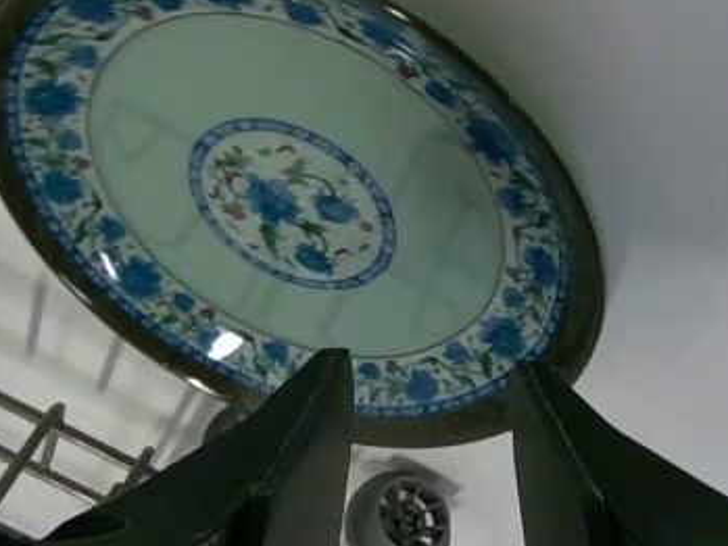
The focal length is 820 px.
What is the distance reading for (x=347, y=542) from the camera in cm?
26.5

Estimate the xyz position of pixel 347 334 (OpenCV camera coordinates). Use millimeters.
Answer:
(-4, 17, 226)

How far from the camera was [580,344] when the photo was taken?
7.05 inches

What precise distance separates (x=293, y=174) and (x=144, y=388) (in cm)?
14.5

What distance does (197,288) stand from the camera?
0.23 metres

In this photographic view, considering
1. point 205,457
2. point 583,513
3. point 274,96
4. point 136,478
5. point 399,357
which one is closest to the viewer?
point 583,513

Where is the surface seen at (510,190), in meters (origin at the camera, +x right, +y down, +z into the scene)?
(0.030, -0.017, 0.167)

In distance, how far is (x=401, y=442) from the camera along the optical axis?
0.769 feet

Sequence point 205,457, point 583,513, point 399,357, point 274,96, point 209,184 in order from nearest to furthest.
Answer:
point 583,513 < point 205,457 < point 274,96 < point 209,184 < point 399,357

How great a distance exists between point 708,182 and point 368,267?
3.31 inches

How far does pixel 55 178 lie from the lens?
21.2 centimetres

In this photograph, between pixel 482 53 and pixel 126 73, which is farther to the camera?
pixel 126 73

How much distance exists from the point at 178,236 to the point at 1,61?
61mm

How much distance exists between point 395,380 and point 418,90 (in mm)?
95

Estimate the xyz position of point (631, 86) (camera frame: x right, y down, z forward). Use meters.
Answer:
(0.049, -0.034, 0.147)

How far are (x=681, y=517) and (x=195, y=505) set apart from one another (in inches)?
1.83

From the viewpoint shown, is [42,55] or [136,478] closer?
[42,55]

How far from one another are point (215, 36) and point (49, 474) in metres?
0.18

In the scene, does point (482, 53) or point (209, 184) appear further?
point (209, 184)

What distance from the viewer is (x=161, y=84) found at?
7.24 inches

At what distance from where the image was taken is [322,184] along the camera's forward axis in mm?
189

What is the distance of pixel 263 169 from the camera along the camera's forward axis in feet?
0.63

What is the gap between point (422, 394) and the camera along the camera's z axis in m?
0.23
